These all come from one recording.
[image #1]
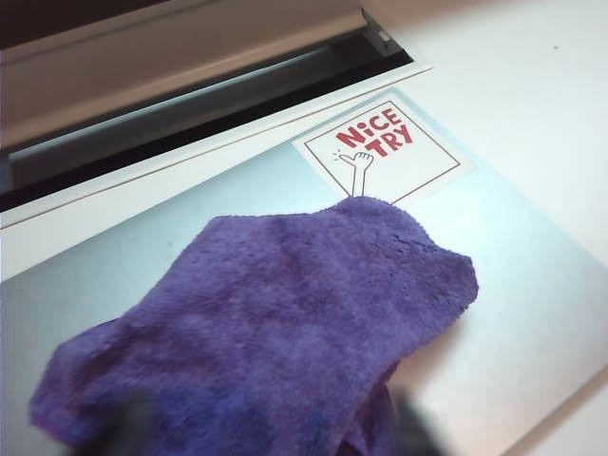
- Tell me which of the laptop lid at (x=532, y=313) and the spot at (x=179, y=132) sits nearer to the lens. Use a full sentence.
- Of the laptop lid at (x=532, y=313) and the spot at (x=179, y=132), the camera is closer to the laptop lid at (x=532, y=313).
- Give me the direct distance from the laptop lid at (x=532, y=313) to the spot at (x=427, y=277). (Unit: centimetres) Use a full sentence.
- Between the laptop lid at (x=532, y=313) and the spot at (x=427, y=277), the distance is 7.8 cm.
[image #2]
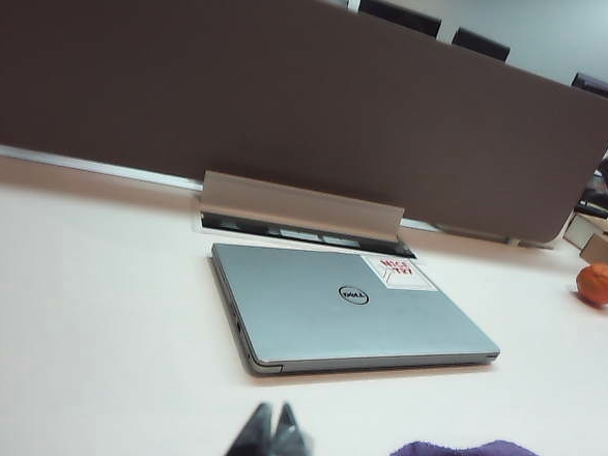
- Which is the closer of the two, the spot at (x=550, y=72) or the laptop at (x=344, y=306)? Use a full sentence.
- Looking at the spot at (x=550, y=72) and the laptop at (x=344, y=306), what sits nearer the lens is the laptop at (x=344, y=306).
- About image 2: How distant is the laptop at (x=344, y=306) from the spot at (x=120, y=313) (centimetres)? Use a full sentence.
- The distance from the spot at (x=120, y=313) to the laptop at (x=344, y=306) is 25.2 cm.
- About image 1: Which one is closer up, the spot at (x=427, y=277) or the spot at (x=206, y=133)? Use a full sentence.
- Comparing how far the spot at (x=427, y=277) and the spot at (x=206, y=133) are from the camera, the nearer is the spot at (x=427, y=277).
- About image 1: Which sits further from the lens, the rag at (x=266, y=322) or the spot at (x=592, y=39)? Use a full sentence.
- Between the spot at (x=592, y=39) and the rag at (x=266, y=322), the more distant from the lens is the spot at (x=592, y=39).
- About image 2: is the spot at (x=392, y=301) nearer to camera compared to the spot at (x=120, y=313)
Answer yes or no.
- no
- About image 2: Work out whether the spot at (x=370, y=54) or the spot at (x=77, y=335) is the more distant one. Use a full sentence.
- As for the spot at (x=370, y=54) and the spot at (x=77, y=335), the farther away is the spot at (x=370, y=54).
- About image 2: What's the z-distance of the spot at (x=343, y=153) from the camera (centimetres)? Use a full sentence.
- The spot at (x=343, y=153) sits 83.9 cm from the camera.
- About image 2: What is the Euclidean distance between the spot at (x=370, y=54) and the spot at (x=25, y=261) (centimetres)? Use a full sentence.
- The real-world distance between the spot at (x=370, y=54) and the spot at (x=25, y=261) is approximately 56.9 cm.
